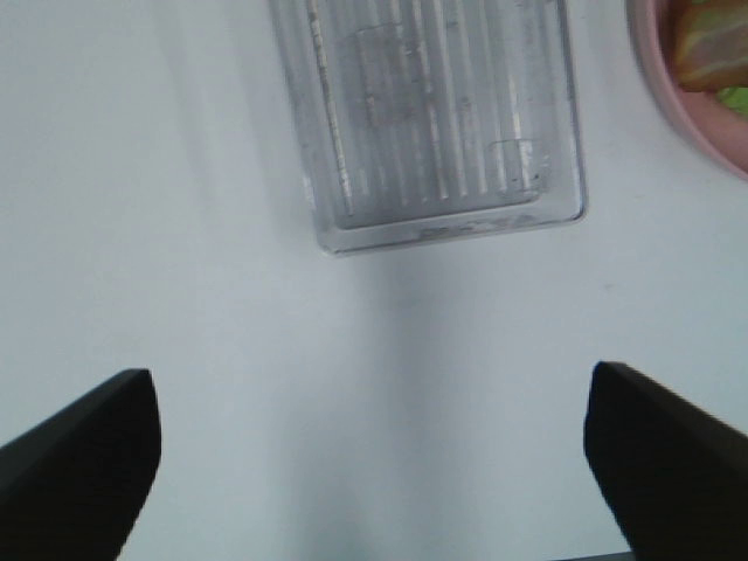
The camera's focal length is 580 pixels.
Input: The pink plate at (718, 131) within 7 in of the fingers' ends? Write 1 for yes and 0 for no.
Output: 0
